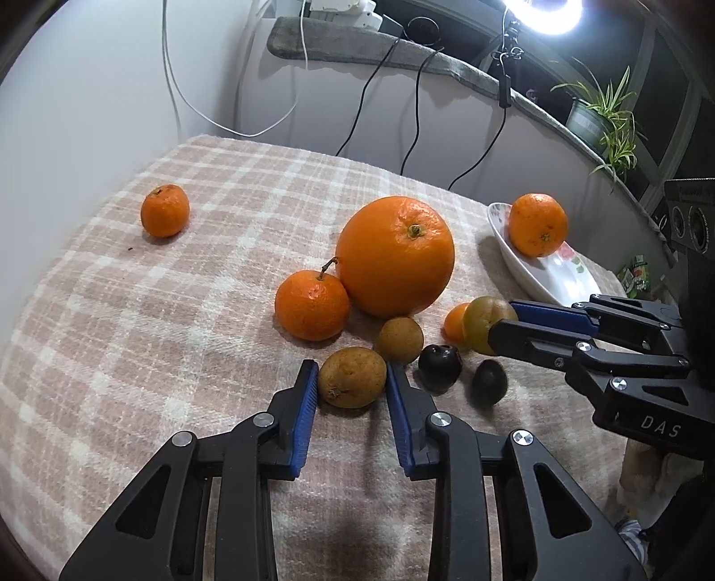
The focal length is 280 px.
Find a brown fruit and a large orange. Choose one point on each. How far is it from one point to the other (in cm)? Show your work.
Brown fruit: at (351, 378), depth: about 10.6 cm
Large orange: at (396, 249), depth: about 11.7 cm
Difference in the image plane: about 5.6 cm
Depth difference = 11.7 - 10.6 = 1.1 cm
Distance = sqrt(difference in the image plane^2 + depth difference^2) = sqrt(5.6^2 + 1.1^2) = 5.7 cm
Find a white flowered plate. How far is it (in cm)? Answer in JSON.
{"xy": [559, 279], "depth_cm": 26.2}
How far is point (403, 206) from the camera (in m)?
0.122
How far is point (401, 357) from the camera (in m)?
0.132
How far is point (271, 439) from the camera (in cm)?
7.3
